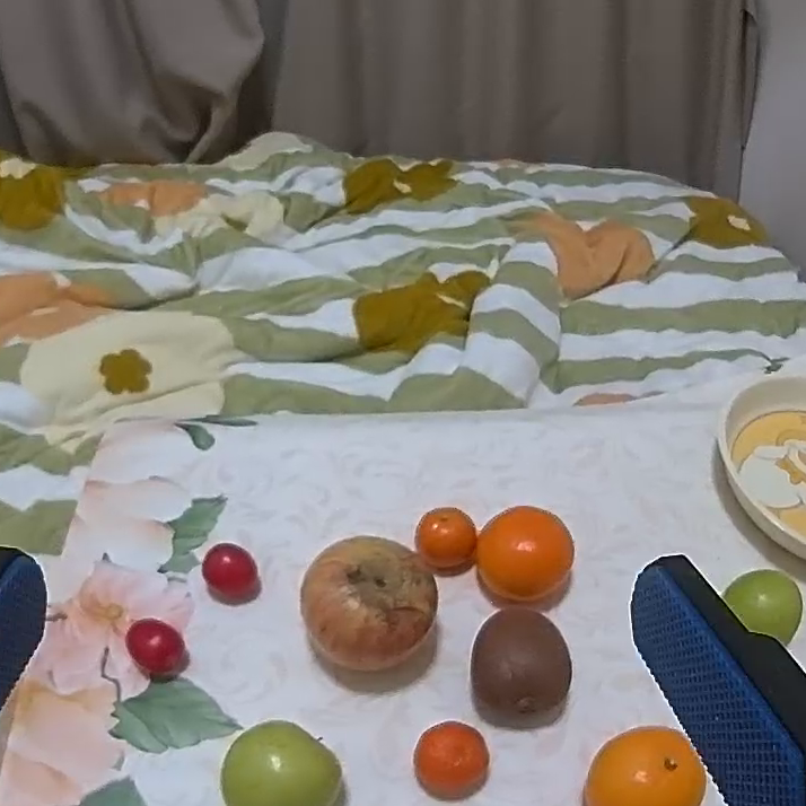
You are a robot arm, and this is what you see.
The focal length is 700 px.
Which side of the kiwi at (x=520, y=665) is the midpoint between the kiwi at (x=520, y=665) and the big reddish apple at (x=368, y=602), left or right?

left

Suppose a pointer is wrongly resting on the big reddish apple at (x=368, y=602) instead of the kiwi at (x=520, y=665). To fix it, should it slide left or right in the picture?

right

